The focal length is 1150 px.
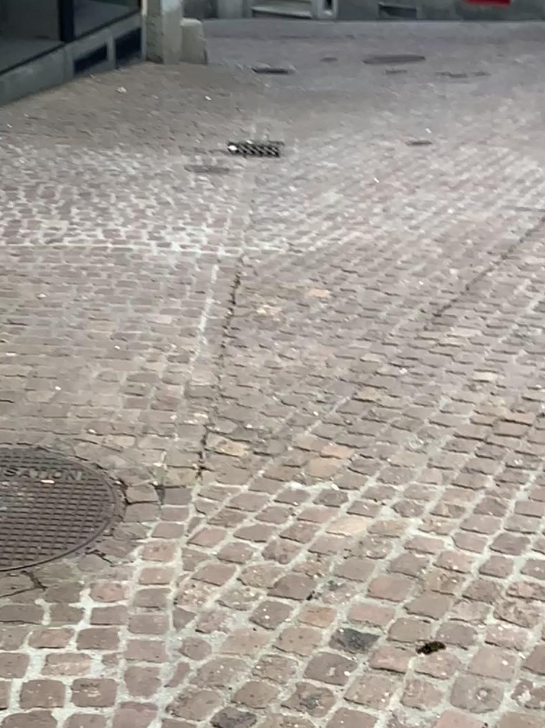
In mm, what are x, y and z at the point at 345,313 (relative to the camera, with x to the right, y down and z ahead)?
(298, -203, 4671)

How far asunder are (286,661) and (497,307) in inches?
98.8

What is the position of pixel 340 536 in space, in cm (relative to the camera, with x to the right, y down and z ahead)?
(18, 45, 299)

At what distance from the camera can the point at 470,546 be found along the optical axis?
290cm

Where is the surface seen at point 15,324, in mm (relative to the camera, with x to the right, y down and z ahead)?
(-1011, -155, 4534)

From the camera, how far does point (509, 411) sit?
369cm

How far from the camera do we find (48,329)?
4.49 meters

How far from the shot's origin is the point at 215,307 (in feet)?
15.6

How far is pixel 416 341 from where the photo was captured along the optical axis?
4362 mm

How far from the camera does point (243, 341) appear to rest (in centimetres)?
441

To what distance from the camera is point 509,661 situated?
244 cm

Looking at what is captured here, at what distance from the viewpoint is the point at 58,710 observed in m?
2.33

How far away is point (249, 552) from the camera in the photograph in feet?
9.61
